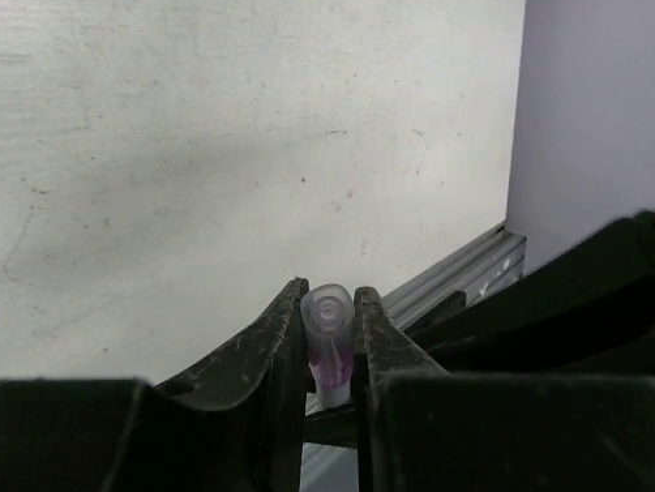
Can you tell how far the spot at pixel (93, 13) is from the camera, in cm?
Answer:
Around 22.3 centimetres.
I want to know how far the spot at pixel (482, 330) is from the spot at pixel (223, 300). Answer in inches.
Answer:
~7.7 inches
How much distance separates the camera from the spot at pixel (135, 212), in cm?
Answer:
Close to 26.0 centimetres.
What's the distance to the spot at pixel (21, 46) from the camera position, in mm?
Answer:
206 millimetres from the camera.
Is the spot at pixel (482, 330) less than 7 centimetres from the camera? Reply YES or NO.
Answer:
NO.
